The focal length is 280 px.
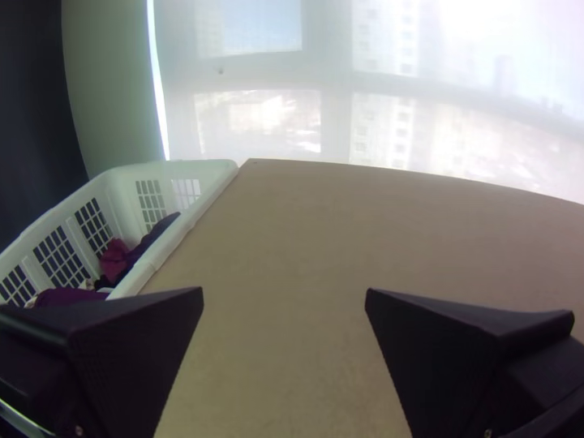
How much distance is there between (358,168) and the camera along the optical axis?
1.786 ft

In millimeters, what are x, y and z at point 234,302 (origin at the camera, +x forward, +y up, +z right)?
(259, -81, -55)

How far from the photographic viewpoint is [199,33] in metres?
0.640

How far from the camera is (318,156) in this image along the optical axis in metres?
0.773

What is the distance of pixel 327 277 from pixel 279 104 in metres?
0.570

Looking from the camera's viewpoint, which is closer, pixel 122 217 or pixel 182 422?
pixel 182 422

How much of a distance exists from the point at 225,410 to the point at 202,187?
1.615 feet

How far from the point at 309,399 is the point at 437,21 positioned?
31.43 inches

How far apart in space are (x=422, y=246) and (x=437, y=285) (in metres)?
0.069

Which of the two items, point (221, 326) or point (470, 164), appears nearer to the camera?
point (221, 326)

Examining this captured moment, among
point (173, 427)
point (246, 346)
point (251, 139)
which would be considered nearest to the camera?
point (173, 427)

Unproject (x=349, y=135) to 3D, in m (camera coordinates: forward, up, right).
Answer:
(0.725, 0.228, 0.158)

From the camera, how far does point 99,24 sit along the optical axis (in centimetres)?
66.7

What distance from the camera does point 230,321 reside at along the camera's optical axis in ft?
0.789

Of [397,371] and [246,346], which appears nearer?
[397,371]

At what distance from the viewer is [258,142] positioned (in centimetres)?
78.8

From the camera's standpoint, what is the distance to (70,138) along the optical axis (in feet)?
3.057

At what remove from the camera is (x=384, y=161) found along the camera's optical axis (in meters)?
0.743

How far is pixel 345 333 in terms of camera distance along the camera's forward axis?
0.742 ft

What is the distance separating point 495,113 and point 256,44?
2.230 ft

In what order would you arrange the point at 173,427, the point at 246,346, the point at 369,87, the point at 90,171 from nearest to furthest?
the point at 173,427
the point at 246,346
the point at 369,87
the point at 90,171

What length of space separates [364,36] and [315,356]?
2.292 ft

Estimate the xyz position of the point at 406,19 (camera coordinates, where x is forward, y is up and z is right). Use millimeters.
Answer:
(526, 499, 291)
